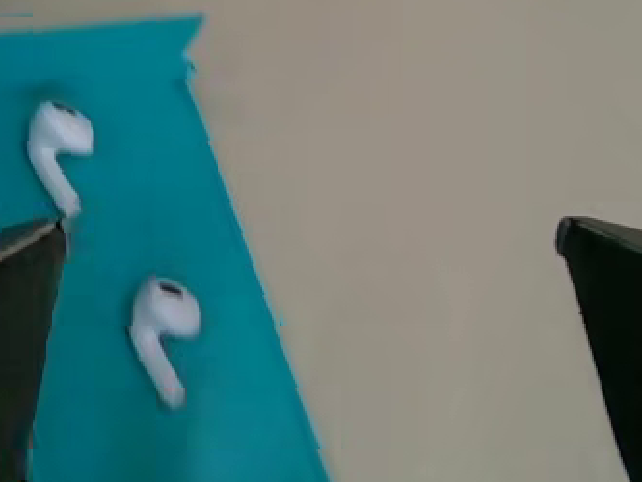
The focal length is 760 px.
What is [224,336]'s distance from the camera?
0.212 metres

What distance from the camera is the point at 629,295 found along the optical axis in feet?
0.292

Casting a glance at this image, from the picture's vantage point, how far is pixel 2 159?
20.3 centimetres

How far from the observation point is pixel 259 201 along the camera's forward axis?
0.235m

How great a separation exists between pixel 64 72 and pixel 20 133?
0.023 m

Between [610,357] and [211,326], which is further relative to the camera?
[211,326]

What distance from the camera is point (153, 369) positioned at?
20.0 centimetres

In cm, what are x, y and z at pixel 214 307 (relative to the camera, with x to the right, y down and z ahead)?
(-3.0, 1.8, 21.4)

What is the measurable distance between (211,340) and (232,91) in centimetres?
8.4

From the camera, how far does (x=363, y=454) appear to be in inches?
8.55

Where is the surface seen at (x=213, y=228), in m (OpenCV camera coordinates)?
(-0.032, -0.004, 0.224)

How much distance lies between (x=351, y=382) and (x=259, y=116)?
0.089 m

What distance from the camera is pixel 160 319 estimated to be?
0.202m

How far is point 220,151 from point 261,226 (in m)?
0.027

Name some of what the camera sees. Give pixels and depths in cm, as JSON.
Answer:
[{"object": "earbuds", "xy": [159, 319], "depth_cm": 20.2}]

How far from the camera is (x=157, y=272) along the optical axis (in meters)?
0.212
